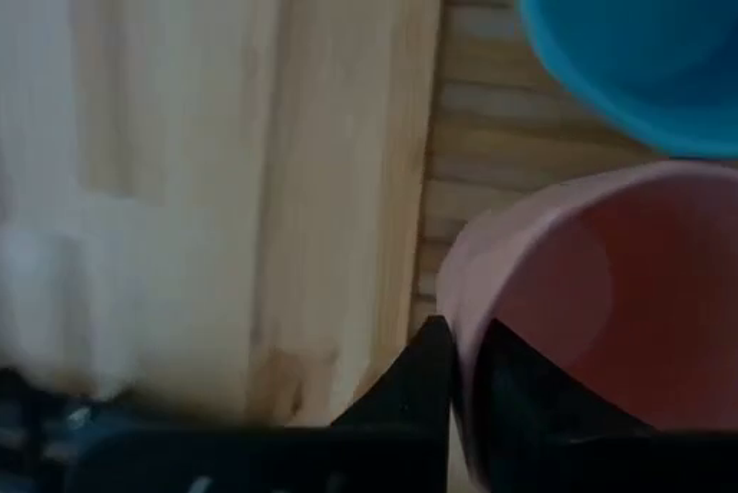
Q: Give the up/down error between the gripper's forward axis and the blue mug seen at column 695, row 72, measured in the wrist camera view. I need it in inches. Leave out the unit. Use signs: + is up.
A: +2.5
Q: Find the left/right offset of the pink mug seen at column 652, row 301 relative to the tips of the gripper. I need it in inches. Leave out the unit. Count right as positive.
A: +2.6
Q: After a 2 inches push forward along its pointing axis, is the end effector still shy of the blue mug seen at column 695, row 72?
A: Yes
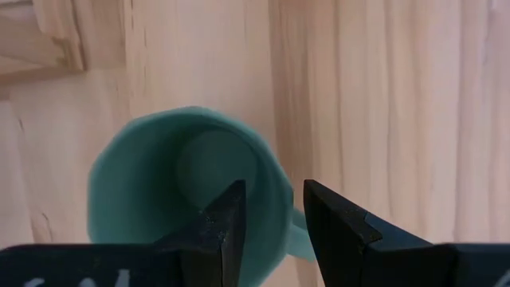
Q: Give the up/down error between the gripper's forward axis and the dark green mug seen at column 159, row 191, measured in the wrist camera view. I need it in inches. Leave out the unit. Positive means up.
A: -1.2
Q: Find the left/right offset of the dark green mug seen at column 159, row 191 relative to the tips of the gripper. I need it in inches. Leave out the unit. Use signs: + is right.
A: -2.7
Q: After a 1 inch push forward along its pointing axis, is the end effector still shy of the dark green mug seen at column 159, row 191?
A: Yes
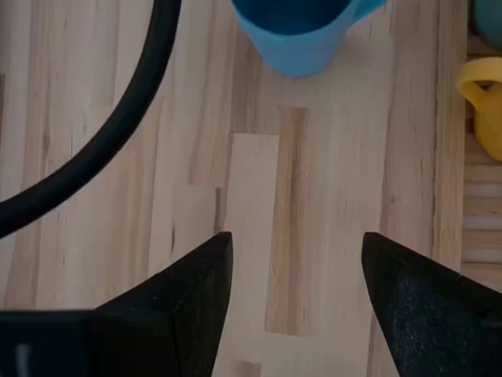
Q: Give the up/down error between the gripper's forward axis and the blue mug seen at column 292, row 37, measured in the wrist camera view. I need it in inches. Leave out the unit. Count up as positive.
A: +2.9
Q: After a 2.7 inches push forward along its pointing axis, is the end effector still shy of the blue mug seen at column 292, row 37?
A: Yes
